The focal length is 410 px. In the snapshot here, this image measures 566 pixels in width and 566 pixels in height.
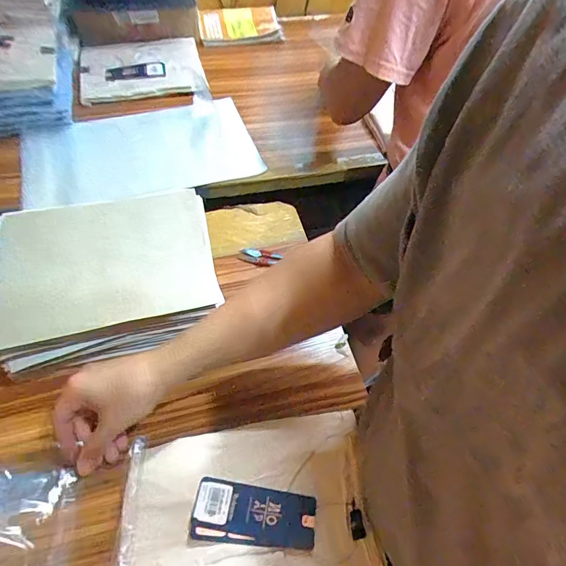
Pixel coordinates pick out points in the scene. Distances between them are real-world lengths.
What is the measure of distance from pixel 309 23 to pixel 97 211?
847mm

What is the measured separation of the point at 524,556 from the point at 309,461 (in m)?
0.239

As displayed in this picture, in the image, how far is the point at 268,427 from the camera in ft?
1.495

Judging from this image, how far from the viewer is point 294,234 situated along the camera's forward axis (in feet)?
2.175

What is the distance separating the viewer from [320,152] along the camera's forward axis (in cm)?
78.7

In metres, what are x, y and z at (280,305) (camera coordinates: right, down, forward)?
(-0.002, 0.024, 0.425)

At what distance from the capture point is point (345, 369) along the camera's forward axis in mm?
538

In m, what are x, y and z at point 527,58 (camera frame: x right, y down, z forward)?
(0.126, -0.115, 0.209)

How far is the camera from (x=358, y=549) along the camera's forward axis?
0.394 metres

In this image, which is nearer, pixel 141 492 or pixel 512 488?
pixel 512 488

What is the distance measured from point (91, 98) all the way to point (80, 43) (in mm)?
146

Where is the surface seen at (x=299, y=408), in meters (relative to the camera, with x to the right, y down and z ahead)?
(0.021, 0.156, 0.505)

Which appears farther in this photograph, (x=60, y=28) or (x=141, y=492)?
(x=60, y=28)

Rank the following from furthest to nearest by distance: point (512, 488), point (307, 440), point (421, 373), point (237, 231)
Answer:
point (237, 231), point (307, 440), point (421, 373), point (512, 488)

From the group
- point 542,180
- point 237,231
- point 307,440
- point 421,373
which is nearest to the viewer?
point 542,180

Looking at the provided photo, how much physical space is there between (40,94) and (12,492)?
0.601m

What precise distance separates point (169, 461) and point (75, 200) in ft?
1.645

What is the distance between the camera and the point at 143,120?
2.514 feet

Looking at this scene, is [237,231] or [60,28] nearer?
[237,231]

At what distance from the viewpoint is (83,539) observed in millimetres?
412

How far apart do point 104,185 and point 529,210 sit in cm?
69.6

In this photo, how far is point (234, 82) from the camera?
893 millimetres

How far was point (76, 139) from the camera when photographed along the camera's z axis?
2.407 feet
